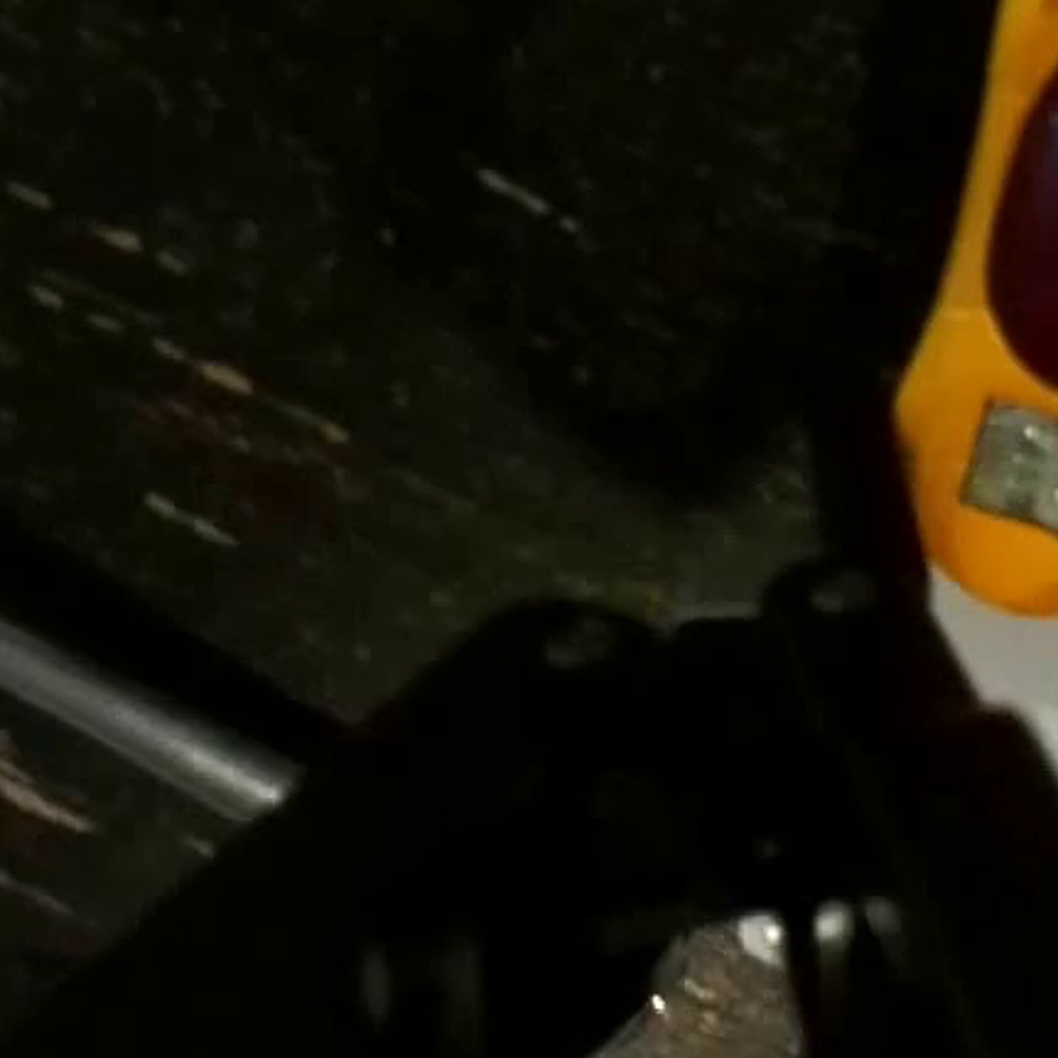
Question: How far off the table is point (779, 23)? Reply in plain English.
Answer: Its height is 0.000 m.

